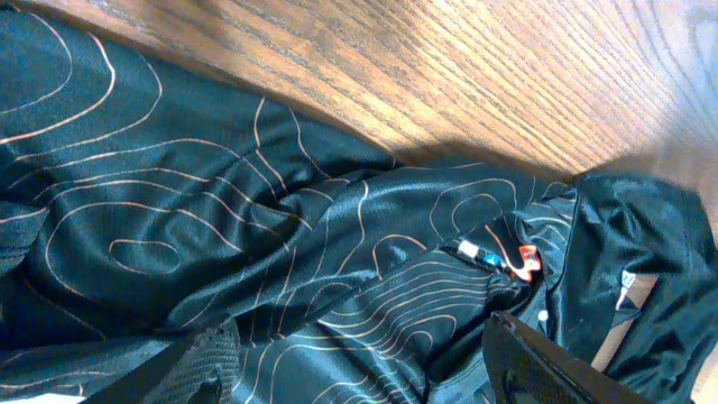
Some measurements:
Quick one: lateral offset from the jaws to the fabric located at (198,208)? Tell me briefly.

0.073 m to the left, more or less.

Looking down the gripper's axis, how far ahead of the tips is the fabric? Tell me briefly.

Roughly 0.075 m.

